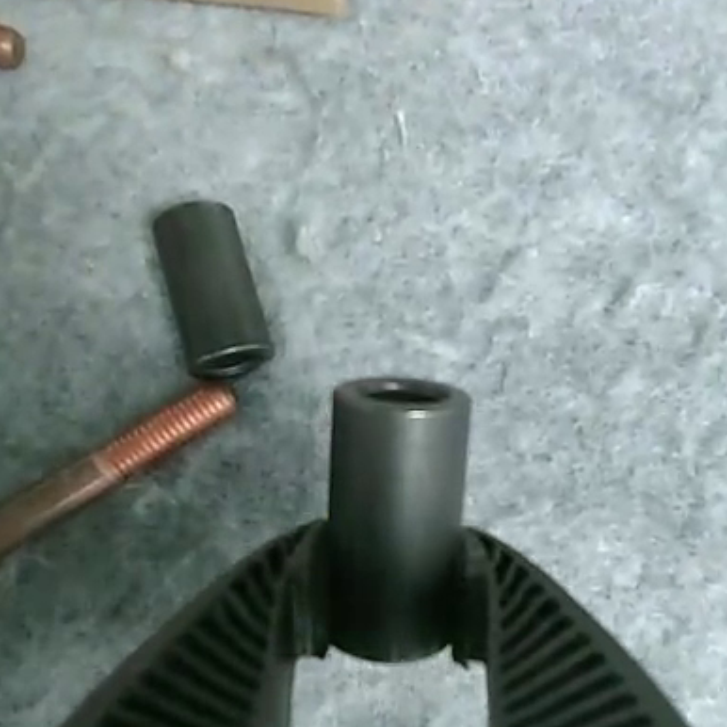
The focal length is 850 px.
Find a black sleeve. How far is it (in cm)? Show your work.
Location: (400, 492)
Edges: (386, 662), (403, 380)
Size in the image = √((403 - 386)² + (662 - 380)²) = 283 px
Actual size ≈ 4.0 cm
Distance = focal length · actual size / size in the image = 850 · 4.0 / 283 = 12.0 cm
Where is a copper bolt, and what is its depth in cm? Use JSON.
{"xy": [61, 492], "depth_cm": 16.7}
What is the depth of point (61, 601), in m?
0.171
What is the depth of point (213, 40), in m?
0.202
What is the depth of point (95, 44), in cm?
20.1
